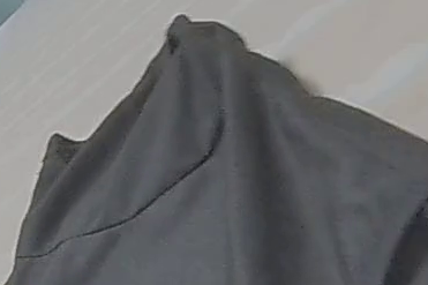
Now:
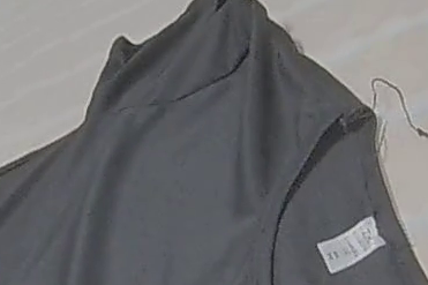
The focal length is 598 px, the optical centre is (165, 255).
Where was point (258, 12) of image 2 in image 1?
[231, 44]
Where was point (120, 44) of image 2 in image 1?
[56, 145]
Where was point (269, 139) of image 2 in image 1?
[282, 265]
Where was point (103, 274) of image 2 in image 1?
out of view
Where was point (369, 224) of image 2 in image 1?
out of view
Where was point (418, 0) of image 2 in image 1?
out of view
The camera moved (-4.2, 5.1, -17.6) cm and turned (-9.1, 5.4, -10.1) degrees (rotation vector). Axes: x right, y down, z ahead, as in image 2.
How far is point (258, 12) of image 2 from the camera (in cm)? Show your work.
Match in image 1: (231, 44)
Lens distortion: too large to triangulate
Depth ≈ 40.1 cm
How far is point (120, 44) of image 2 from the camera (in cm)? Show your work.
Match in image 1: (56, 145)
Lens distortion: too large to triangulate
Depth ≈ 50.5 cm
